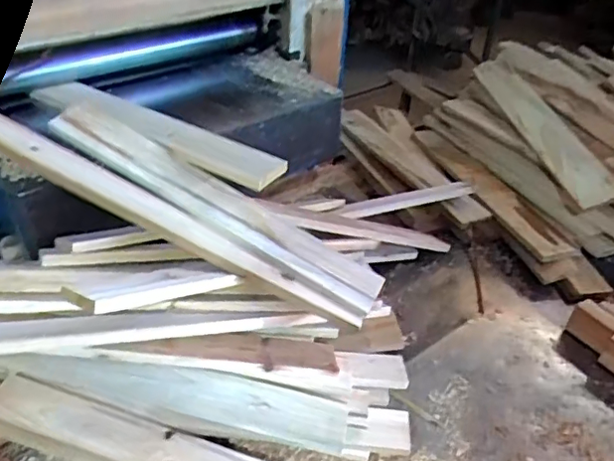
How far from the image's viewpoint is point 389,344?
81.0cm

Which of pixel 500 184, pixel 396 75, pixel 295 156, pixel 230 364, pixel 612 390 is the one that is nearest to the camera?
pixel 230 364

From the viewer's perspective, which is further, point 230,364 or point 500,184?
point 500,184

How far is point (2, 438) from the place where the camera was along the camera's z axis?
0.679 meters

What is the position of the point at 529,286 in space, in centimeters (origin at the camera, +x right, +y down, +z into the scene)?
(37.4, 9.5, 93.7)

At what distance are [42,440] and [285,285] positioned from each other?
0.340 meters

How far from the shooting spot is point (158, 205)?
0.690 meters

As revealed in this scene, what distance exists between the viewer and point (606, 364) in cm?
80.1

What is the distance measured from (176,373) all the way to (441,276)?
50.5cm

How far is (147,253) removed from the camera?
2.311ft

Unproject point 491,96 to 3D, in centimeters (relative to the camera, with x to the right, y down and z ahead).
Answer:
(40.8, -29.6, 123.1)

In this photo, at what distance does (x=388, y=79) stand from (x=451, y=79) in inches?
14.57

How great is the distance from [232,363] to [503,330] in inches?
16.96

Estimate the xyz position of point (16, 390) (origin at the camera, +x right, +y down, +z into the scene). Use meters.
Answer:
(-0.354, 0.196, 0.679)

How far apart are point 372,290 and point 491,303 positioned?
33.5 cm

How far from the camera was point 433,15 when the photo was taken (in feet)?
8.540

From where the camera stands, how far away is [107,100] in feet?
2.698

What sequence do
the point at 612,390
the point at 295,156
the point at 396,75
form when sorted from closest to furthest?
the point at 612,390 < the point at 295,156 < the point at 396,75

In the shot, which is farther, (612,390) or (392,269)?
(392,269)

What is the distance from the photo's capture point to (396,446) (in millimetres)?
676

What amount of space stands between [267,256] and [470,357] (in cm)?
34.9

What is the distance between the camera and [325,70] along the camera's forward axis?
3.812ft

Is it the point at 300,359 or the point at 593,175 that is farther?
the point at 593,175
